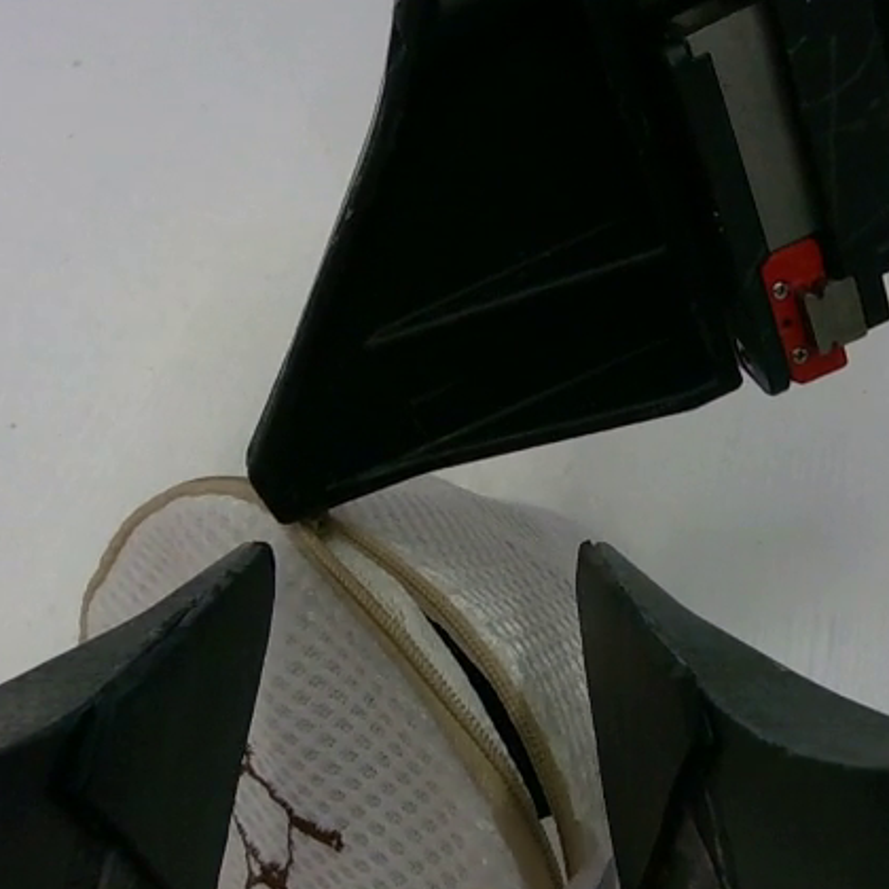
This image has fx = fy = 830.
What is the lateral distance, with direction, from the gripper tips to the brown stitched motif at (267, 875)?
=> 34 millimetres left to line up with the brown stitched motif at (267, 875).
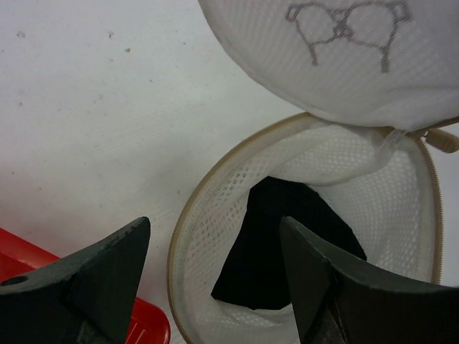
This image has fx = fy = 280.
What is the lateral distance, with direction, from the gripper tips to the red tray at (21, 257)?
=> 130 millimetres left to line up with the red tray at (21, 257).
